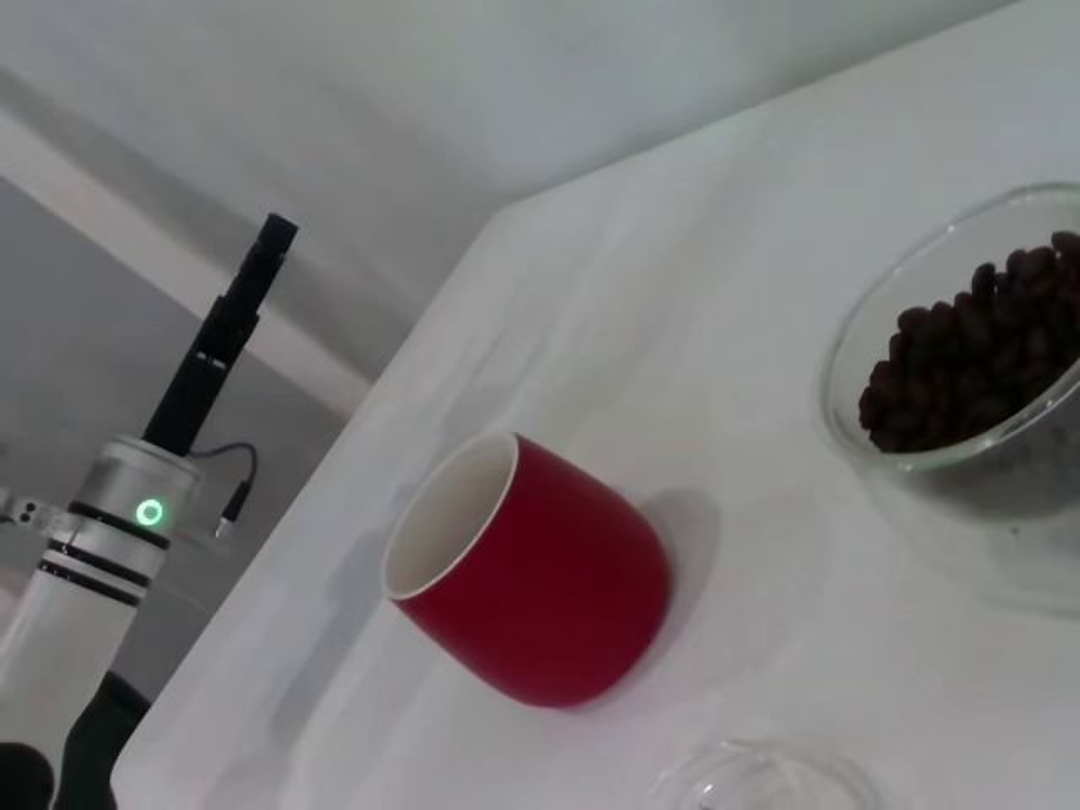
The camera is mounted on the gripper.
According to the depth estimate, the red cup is 0.343 m from the camera.
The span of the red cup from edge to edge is 0.104 m.
